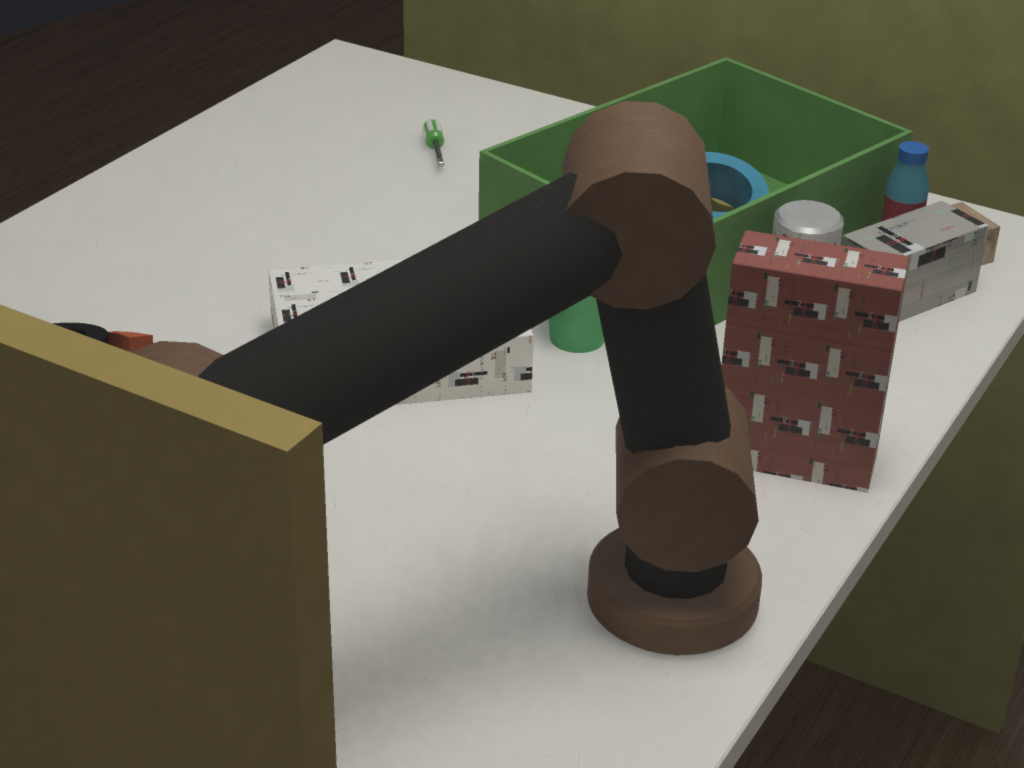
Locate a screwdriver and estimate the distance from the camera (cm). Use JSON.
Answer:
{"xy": [434, 138], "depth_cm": 206.3}

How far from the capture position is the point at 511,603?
1.391m

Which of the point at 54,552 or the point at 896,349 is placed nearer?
the point at 54,552

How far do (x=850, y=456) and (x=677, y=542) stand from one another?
0.277 meters

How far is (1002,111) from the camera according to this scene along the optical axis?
6.945 feet

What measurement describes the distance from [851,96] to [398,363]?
1.257 meters

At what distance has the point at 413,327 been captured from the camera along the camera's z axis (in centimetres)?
110.8

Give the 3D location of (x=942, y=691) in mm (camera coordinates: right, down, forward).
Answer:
(626, 447, 2576)

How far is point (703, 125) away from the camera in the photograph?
80.10 inches

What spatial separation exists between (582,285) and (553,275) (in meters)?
0.027

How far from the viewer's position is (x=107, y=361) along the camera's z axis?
63.3 centimetres

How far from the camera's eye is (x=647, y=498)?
1.276 metres

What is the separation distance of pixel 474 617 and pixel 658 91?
78.7cm

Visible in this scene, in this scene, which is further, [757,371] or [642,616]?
[757,371]

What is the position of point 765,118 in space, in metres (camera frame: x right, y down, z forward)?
(0.286, -0.300, 2.002)

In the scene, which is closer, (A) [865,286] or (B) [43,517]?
(B) [43,517]

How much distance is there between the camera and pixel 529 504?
1.500 meters

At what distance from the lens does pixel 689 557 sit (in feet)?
4.276
